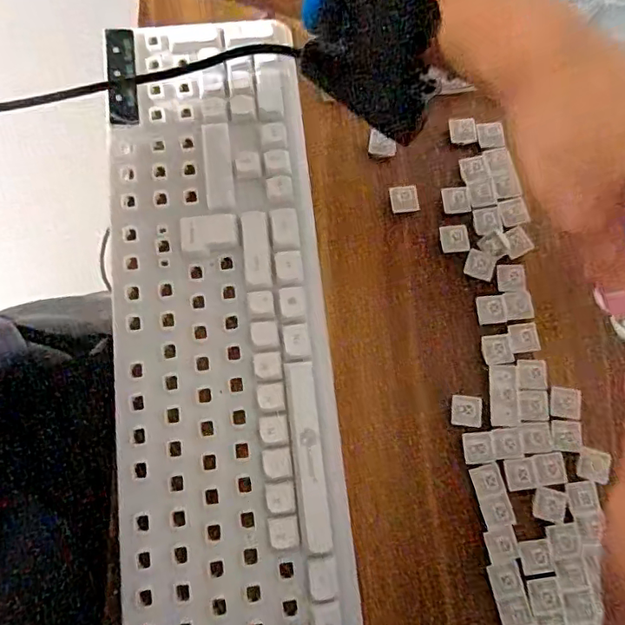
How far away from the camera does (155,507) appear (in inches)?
11.12

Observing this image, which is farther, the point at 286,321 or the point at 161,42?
the point at 161,42

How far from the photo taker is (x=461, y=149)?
34.4 cm

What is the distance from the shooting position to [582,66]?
8.09 inches

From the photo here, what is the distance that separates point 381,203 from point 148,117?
0.161 meters

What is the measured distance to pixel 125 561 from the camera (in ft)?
0.901

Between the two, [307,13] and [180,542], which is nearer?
[307,13]

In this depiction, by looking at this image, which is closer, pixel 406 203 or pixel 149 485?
pixel 149 485

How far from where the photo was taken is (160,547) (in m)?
0.278

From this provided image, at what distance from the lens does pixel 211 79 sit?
336 millimetres

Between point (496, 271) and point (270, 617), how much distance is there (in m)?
0.238

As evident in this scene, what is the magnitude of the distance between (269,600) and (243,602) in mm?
14

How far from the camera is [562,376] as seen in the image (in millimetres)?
311

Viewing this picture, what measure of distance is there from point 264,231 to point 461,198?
0.129 meters

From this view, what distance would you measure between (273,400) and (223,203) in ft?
0.413

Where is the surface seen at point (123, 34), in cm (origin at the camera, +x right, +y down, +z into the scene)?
(-12.6, -18.5, 34.3)

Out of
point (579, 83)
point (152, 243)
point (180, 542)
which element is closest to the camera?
point (579, 83)

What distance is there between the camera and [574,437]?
0.303 meters

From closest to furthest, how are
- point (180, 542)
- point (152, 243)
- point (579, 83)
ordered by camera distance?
point (579, 83)
point (180, 542)
point (152, 243)

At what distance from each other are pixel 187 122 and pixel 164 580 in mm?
273

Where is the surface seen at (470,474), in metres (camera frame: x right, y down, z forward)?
(0.091, 0.093, 0.297)

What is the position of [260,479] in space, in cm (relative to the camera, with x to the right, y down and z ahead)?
(-2.9, 9.4, 28.9)

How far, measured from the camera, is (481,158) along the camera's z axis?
340 millimetres
